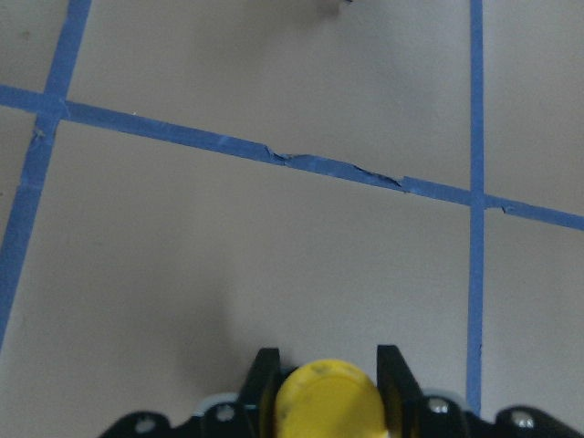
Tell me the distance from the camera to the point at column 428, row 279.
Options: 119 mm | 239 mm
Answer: 239 mm
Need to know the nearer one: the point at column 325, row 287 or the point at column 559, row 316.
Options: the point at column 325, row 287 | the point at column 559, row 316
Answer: the point at column 325, row 287
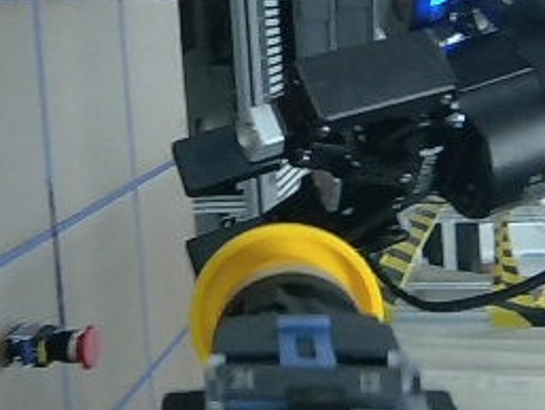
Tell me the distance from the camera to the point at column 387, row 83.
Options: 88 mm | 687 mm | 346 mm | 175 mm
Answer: 346 mm
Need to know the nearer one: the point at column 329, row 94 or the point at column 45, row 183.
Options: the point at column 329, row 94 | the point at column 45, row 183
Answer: the point at column 329, row 94
